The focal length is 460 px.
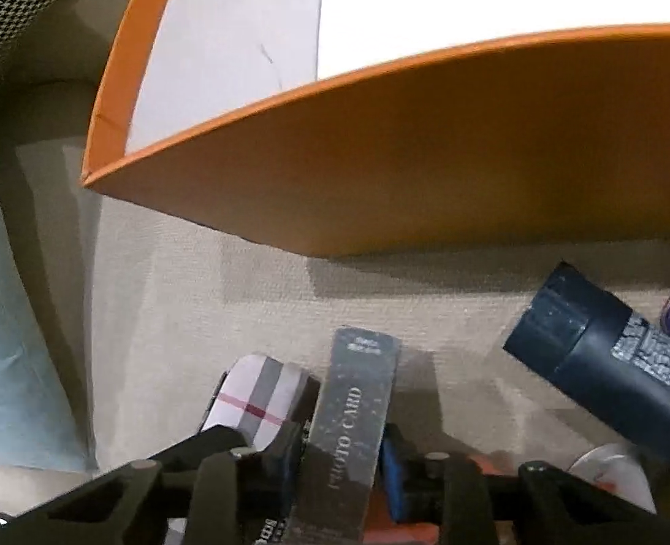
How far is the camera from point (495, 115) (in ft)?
0.29

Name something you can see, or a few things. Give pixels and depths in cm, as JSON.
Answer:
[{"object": "sofa", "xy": [203, 291], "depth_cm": 27.4}, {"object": "orange box", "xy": [472, 156], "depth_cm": 10.9}, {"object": "card box", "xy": [347, 434], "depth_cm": 11.5}]

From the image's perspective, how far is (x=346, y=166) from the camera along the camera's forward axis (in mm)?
122

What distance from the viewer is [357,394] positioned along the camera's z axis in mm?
121

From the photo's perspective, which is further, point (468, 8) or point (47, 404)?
point (47, 404)

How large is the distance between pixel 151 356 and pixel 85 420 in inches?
5.20

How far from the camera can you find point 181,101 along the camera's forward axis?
0.556 feet

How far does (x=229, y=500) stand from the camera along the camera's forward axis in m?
0.07

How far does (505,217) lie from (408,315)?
0.226 feet

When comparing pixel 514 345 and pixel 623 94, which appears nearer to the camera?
pixel 623 94

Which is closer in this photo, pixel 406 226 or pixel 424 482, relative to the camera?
pixel 424 482

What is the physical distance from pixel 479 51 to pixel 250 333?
20.5 cm

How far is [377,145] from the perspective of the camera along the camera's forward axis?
4.27 inches

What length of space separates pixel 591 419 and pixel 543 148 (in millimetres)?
112

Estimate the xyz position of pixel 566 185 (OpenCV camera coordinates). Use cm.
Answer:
(6.5, -2.7, 11.7)

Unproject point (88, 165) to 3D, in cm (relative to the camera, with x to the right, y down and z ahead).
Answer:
(-8.1, -3.7, 13.3)

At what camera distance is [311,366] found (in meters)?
0.23

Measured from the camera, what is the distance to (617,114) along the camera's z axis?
0.08m
